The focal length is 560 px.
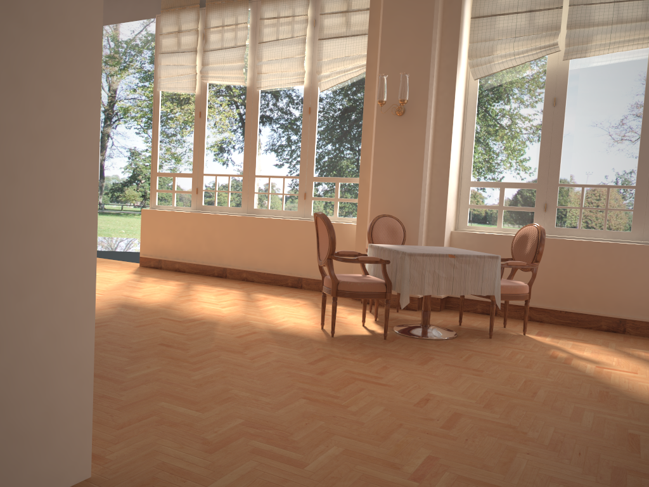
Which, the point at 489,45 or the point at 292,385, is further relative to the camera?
the point at 489,45

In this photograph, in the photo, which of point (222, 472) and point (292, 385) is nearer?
point (222, 472)

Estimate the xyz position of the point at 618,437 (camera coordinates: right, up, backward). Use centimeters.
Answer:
(134, -85, -256)

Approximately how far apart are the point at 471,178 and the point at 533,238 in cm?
124

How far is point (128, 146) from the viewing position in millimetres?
13151

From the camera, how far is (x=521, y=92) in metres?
5.45

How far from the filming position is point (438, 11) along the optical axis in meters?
5.33

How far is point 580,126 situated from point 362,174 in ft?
6.99

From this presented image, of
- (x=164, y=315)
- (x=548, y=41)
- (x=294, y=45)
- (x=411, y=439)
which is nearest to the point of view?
(x=411, y=439)

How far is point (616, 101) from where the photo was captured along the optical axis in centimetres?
507

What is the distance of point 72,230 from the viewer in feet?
5.84

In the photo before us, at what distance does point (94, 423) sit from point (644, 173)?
4819mm

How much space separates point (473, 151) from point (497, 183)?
42 cm

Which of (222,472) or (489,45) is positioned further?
(489,45)

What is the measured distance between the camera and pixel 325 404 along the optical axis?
109 inches

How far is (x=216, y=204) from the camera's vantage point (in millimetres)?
7319

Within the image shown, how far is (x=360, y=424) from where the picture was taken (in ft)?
8.32

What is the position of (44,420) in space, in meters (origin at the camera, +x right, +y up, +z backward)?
(-0.87, -0.53, -1.75)

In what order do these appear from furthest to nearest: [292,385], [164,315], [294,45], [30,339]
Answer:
[294,45], [164,315], [292,385], [30,339]

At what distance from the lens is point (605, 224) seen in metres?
5.14

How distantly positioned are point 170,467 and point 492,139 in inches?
182

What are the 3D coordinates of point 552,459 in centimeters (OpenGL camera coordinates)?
(93, -85, -228)

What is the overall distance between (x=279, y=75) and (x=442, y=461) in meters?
5.45
